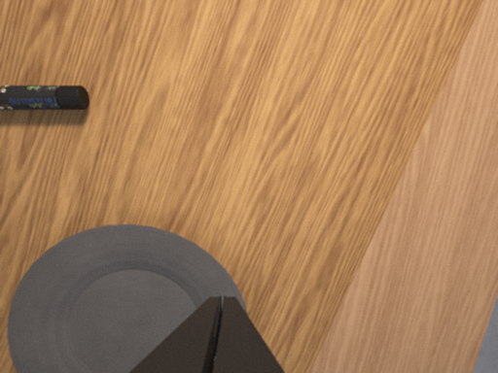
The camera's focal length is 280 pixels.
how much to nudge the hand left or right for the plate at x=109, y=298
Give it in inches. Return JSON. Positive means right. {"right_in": -3.8}
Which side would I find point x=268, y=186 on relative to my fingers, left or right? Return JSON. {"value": "right"}
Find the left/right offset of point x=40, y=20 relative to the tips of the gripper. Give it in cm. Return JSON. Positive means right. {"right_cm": -13.0}
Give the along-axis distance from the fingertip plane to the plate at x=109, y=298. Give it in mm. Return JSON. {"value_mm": 85}
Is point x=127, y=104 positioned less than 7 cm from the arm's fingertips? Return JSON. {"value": false}
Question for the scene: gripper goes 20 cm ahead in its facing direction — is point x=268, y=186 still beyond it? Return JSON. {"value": false}
